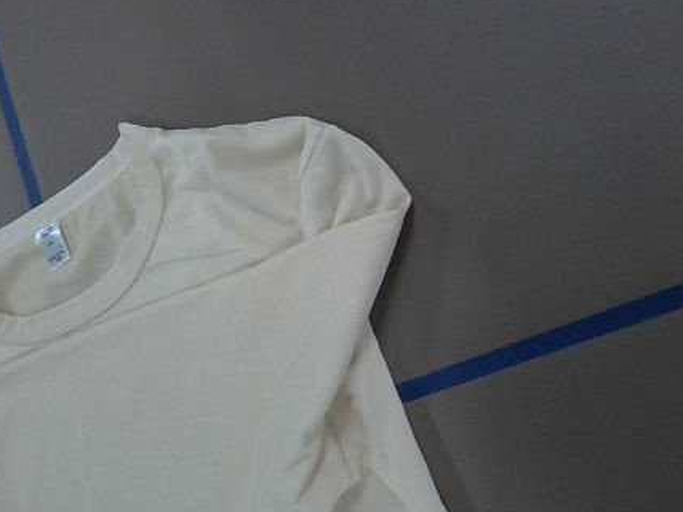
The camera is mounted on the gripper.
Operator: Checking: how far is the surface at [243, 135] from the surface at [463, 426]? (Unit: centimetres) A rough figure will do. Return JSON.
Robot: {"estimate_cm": 19}
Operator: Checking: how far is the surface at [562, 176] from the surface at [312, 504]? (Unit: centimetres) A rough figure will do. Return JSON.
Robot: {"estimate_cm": 20}
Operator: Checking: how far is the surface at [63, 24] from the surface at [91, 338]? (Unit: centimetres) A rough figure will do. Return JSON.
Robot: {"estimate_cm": 19}
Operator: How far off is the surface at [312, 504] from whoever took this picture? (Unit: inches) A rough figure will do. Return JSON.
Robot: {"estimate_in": 14}
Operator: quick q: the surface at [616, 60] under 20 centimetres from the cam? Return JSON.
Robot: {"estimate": false}
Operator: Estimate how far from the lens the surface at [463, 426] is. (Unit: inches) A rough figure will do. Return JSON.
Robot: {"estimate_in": 14}
